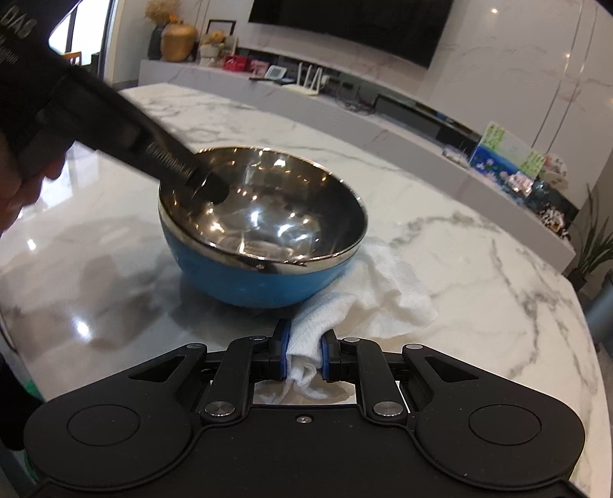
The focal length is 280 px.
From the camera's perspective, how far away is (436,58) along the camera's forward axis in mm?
1137

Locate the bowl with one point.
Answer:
[268,222]

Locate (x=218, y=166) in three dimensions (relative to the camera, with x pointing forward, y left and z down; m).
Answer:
(0.190, 0.060, -0.065)

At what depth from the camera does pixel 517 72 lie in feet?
3.094

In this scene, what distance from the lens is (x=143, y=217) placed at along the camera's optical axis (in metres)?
0.223

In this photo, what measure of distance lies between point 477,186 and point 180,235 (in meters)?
1.425

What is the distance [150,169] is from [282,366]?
0.084 m

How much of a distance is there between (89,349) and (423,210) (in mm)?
416

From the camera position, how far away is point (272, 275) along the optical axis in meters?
0.124

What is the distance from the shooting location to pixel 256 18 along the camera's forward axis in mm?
1360

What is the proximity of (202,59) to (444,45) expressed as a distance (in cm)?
162.6

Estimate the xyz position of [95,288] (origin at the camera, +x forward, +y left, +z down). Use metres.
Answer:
(0.159, 0.144, 0.021)

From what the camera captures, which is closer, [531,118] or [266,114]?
[266,114]

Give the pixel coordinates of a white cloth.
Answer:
(383, 291)

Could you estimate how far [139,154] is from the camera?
8.3 centimetres

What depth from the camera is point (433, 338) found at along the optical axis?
0.690 feet

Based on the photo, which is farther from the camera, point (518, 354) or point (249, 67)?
point (249, 67)

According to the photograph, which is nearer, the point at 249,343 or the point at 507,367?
the point at 249,343

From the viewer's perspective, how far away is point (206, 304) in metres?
0.180
